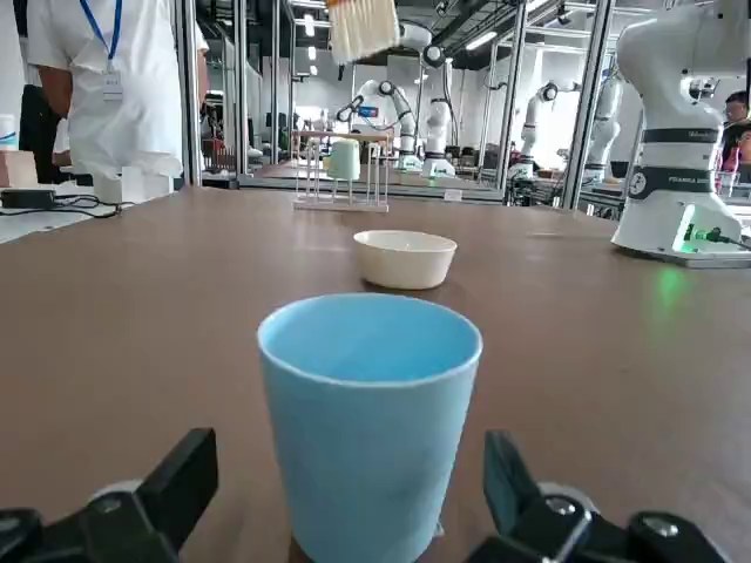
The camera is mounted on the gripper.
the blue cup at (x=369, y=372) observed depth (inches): 8
